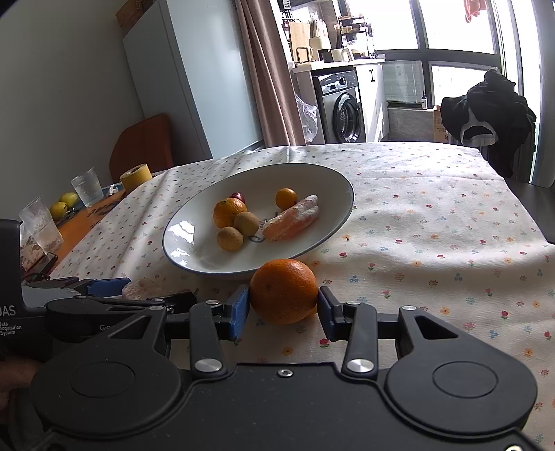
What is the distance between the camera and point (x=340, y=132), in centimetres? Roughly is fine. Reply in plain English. From the lens, point (x=340, y=132) is about 173 centimetres away.
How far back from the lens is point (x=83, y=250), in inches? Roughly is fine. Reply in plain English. Point (x=83, y=250) sits 14 inches from the camera.
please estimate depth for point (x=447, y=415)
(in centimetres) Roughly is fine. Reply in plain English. Point (x=447, y=415) is at a depth of 3 centimetres.
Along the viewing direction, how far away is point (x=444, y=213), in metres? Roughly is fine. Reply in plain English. Looking through the camera, point (x=444, y=213) is about 0.24 metres away.
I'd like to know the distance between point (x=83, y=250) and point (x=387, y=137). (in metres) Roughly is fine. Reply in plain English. Taking depth into account, point (x=83, y=250) and point (x=387, y=137) are 2.77 metres apart.
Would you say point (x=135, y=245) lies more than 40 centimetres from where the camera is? No.
